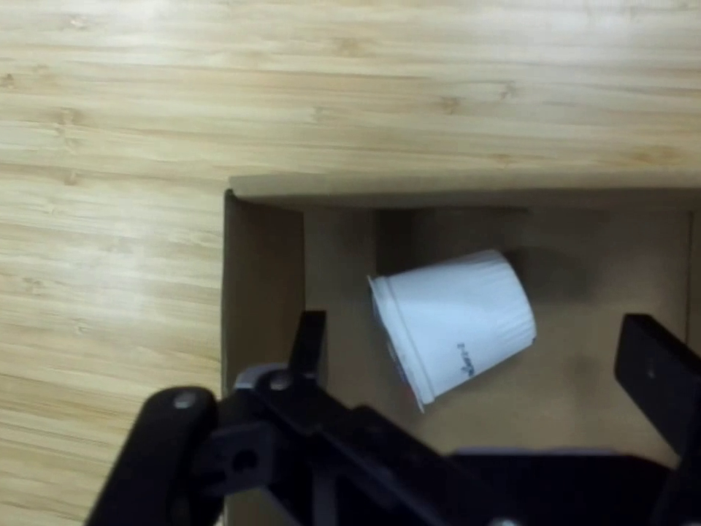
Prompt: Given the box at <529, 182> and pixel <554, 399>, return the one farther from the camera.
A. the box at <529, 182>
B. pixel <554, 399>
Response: B

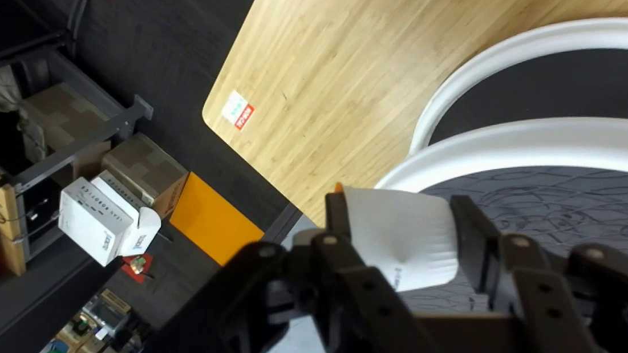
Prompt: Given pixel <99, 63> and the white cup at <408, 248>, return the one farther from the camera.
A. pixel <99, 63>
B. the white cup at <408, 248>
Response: A

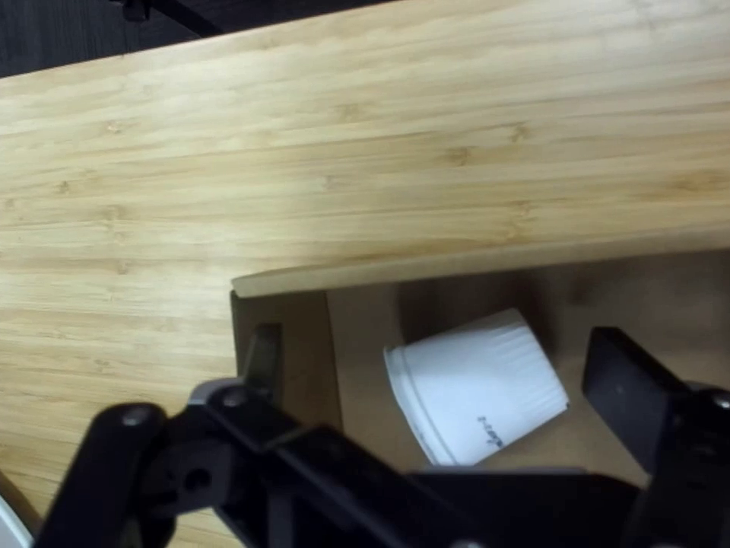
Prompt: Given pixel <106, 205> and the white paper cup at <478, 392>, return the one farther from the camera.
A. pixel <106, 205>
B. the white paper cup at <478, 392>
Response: A

